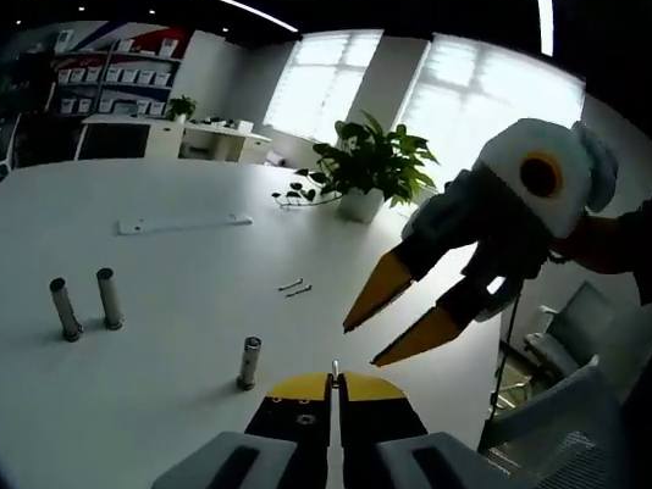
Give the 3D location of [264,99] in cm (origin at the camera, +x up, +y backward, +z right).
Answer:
(257.4, -395.8, -108.3)

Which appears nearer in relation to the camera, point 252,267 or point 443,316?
point 443,316

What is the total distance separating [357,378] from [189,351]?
20.2 cm

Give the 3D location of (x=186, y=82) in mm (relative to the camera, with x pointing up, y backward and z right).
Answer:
(3257, -3817, -2752)

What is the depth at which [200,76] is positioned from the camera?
396.8 cm

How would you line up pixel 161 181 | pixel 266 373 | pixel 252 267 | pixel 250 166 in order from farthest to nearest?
pixel 250 166, pixel 161 181, pixel 252 267, pixel 266 373

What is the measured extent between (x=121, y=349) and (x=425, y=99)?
293.5cm

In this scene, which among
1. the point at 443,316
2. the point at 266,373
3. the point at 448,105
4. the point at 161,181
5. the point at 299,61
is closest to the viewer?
the point at 443,316

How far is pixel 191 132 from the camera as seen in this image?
3.656 m

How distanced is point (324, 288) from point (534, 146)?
0.367 meters

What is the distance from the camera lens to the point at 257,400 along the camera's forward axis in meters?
0.202

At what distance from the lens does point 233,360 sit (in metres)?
0.234

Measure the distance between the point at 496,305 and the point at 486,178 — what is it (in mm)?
77

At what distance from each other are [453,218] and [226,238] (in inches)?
16.17

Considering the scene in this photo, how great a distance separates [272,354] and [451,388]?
0.803 ft

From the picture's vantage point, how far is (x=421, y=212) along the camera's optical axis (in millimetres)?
148

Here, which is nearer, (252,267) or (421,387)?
(421,387)

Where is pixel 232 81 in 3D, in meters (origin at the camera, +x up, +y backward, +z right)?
(3.554, -4.503, -2.005)

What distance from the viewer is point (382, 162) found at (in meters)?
0.770

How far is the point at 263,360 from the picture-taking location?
24.9 cm

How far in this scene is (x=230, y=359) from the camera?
0.766 feet

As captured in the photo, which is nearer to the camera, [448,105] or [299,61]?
[448,105]

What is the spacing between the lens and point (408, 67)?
2.260m
